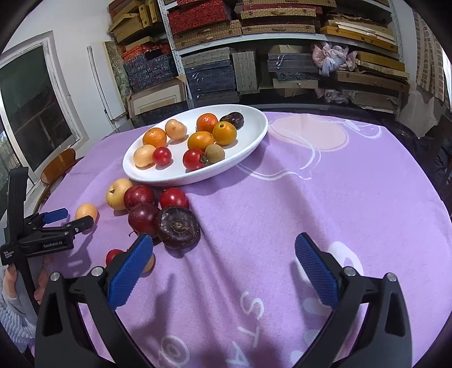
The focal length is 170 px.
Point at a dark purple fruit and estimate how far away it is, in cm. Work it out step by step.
Location: (177, 226)
Edge pixels: (169, 206), (185, 248)
Span in the image = sqrt((185 - 169)**2 + (248 - 206)**2) = 45 px
True span ~ 4.3 cm
Distance = focal length * true span / span in the image = 170 * 4.3 / 45 = 16.2 cm
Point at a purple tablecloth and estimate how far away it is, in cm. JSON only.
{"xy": [311, 198], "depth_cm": 16.2}
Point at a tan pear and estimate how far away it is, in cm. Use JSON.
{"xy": [85, 211], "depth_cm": 20.4}
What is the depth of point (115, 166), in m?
0.32
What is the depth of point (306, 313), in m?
0.10
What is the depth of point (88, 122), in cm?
108.5
